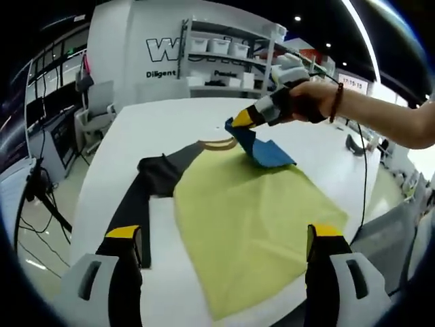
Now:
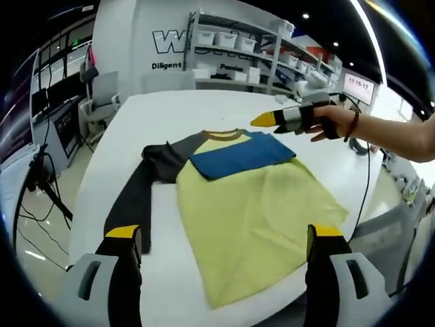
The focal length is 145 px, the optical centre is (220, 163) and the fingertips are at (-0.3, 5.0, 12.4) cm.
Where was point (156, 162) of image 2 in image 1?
[152, 175]
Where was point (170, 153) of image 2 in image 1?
[166, 166]
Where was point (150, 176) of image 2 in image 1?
[147, 190]
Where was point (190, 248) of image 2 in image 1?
[190, 261]
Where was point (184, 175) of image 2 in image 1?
[181, 188]
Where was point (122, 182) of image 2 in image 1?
[119, 195]
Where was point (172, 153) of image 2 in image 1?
[169, 165]
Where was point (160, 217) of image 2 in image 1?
[158, 231]
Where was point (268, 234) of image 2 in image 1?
[268, 245]
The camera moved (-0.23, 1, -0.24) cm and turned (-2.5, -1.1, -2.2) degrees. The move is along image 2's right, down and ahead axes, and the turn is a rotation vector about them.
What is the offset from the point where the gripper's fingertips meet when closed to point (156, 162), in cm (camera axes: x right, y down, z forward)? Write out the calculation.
Match in image 1: (152, 175)
Lens distortion: small
Corrected for the turn = (152, 175) rotated by (2.5, 1.1, 2.2) degrees = (155, 166)
Parallax in y = 166 - 162 = 4 px, too small to triangulate
Estimated depth ≈ 30.6 cm
Right of the camera ≈ -14.6 cm
Down from the camera ≈ -0.2 cm
Offset = (right, down, depth) - fingertips = (-14.6, -0.2, 30.6) - (-0.3, 5.0, 12.4) = (-14.3, -5.2, 18.2) cm
Between the fingers? no
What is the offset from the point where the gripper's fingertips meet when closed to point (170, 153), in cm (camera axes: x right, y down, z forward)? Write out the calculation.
Match in image 1: (166, 166)
Lens distortion: small
Corrected for the turn = (166, 166) rotated by (2.5, 1.1, 2.2) degrees = (169, 158)
Parallax in y = 158 - 153 = 5 px, too small to triangulate
Estimated depth ≈ 34.1 cm
Right of the camera ≈ -12.5 cm
Down from the camera ≈ -2.4 cm
Offset = (right, down, depth) - fingertips = (-12.5, -2.4, 34.1) - (-0.3, 5.0, 12.4) = (-12.2, -7.4, 21.7) cm
Between the fingers? no
